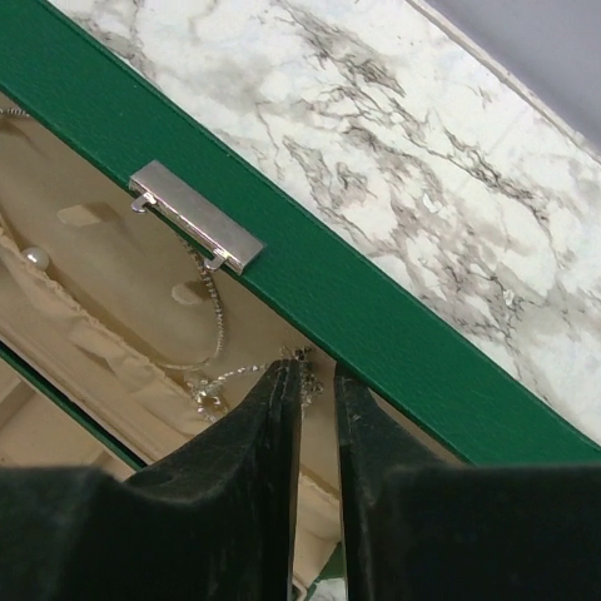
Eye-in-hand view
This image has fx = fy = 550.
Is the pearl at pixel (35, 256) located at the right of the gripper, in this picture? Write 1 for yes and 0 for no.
0
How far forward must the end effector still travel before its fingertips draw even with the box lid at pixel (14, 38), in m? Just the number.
0.049
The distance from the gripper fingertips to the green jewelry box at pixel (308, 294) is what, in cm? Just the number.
2.8
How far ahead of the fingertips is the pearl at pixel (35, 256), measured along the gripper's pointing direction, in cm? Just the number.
7.6
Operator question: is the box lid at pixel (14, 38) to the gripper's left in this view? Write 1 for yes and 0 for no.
1
